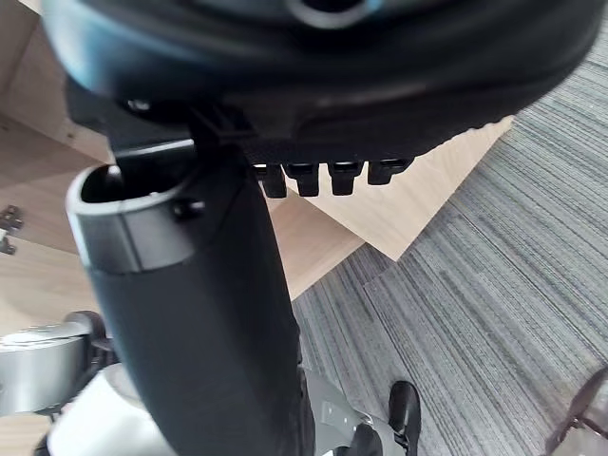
Input: Which sits closer to the camera, the point at (54, 245) or the point at (491, 205), in this frame?
1: the point at (491, 205)
2: the point at (54, 245)
Output: 2: the point at (54, 245)
Input: The point at (202, 360) to the point at (491, 205), how far?
1: 29.7 inches
2: 52.1 inches
Output: 1: 29.7 inches
Input: The point at (110, 342) vs the point at (142, 215): is the first one nearer the camera?
1: Yes
2: No
Output: 2: No
Input: how far the point at (110, 342) from the point at (91, 57)
1: 6.8 inches
2: 10.2 inches
Output: 2: 10.2 inches
Input: what depth is the point at (91, 57) at
1: 1.0 inches
2: 1.6 inches
Output: 2: 1.6 inches
Input: how far the point at (142, 215) from the point at (391, 125)
1: 2.2 inches
2: 0.5 inches
3: 1.1 inches
Output: 1: 2.2 inches
